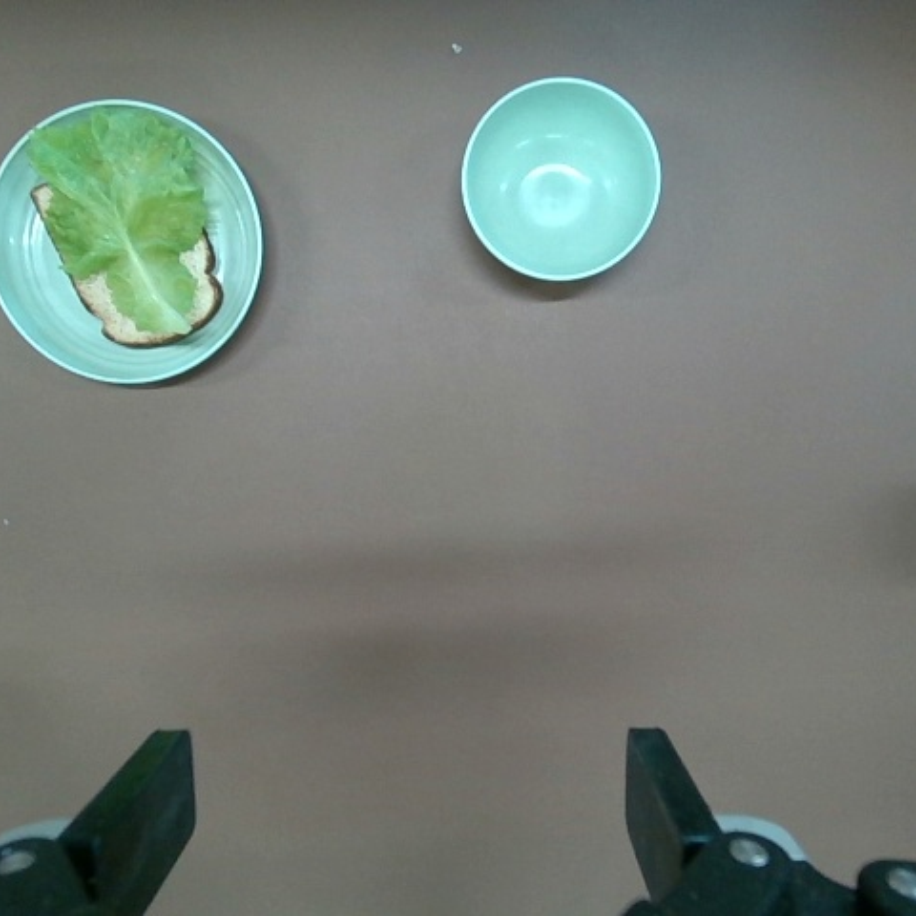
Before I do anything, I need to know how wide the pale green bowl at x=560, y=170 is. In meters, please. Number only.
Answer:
0.13
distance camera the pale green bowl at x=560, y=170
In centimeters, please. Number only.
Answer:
54
